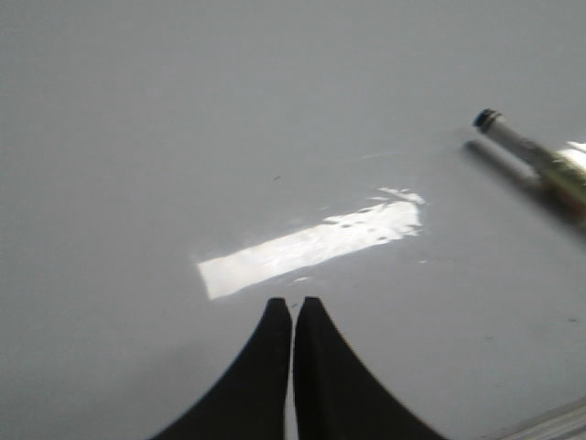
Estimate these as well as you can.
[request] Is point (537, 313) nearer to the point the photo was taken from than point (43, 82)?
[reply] yes
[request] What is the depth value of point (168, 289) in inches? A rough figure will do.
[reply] 8 inches
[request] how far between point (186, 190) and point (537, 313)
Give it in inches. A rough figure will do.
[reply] 7 inches
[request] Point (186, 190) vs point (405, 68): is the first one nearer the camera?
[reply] yes
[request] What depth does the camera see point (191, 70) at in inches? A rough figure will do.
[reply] 11 inches
